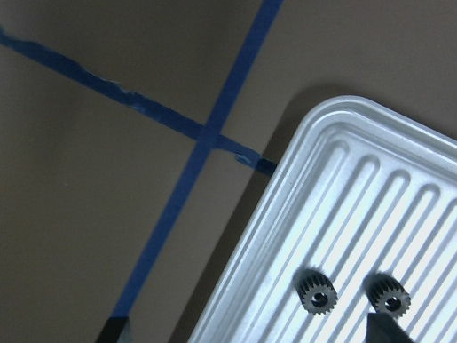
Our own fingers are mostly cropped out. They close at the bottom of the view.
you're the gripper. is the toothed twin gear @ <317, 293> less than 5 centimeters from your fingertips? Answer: No.
